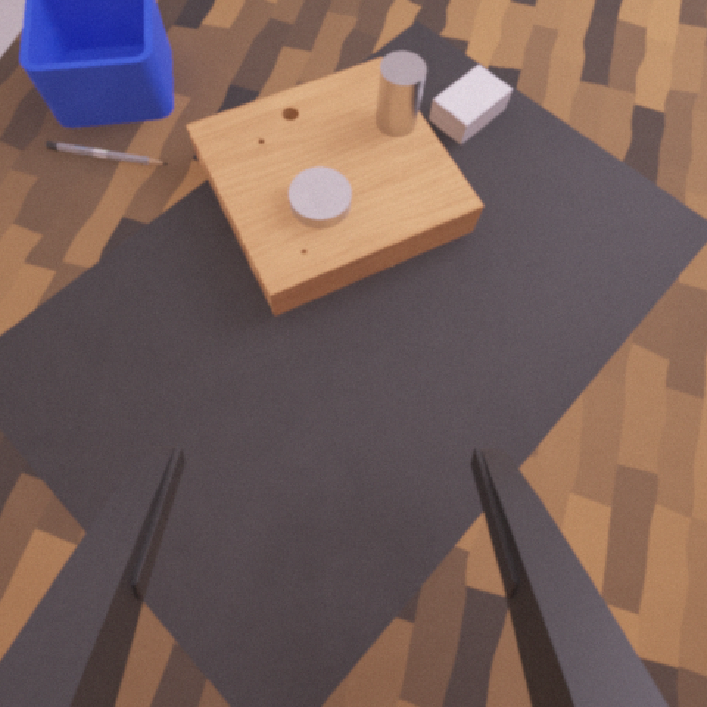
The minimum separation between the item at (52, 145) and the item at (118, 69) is 22 mm.
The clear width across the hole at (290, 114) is 15 mm.
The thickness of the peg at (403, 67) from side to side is 36 mm.
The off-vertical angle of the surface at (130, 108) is 0°.
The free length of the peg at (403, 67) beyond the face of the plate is 54 mm.
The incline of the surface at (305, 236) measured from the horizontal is 0°.
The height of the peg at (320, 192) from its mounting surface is 13 mm.
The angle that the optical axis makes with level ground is 70°.
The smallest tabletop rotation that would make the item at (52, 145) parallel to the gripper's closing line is 10°.
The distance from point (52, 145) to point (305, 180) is 246 mm.
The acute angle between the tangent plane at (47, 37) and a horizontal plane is 89°.
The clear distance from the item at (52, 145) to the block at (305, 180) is 27 mm.
